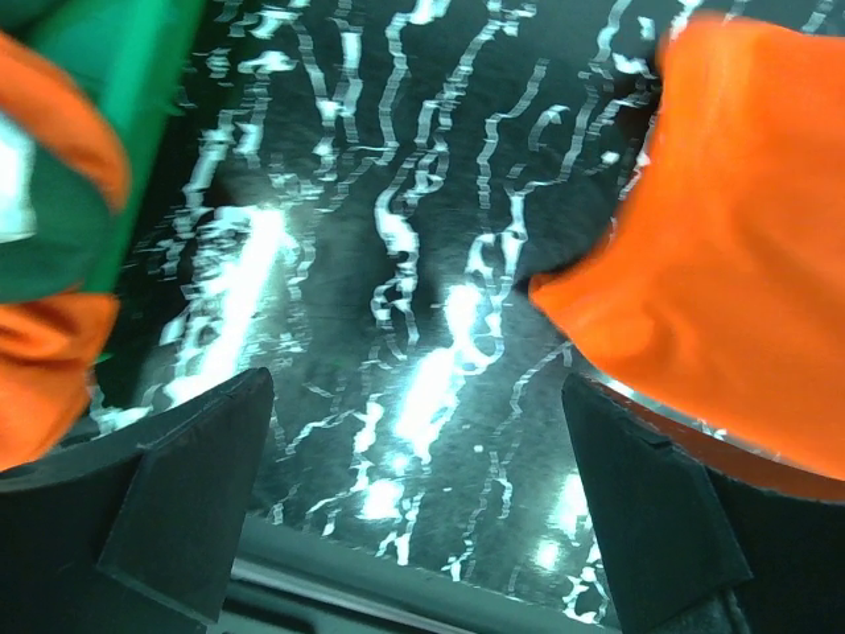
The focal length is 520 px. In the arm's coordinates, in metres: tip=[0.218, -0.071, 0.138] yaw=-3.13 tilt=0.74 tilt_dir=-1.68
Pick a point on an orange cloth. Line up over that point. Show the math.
Orange cloth: pixel (54, 336)
Spot straight below the gripper: (394, 326)
Offset right in the image ~ -0.122 m
Offset up in the image ~ 0.009 m
Image right, in the arm's axes = (cos(yaw), sin(yaw)) = (cos(-3.13), sin(-3.13)) = (-1.000, -0.012)
Image up, in the arm's axes = (-sin(yaw), cos(yaw)) = (0.012, -1.000)
Move = offset right * image right + offset up * image up = -0.122 * (-1.000, -0.012) + 0.009 * (0.012, -1.000) = (0.122, -0.008) m
Target = tip + move = (0.218, -0.071) + (0.122, -0.008) = (0.340, -0.079) m
Distance to move = sqrt(0.122**2 + (-0.008)**2) = 0.122 m
Already lined up (within 0.02 m)? 0.122 >= 0.02, so no
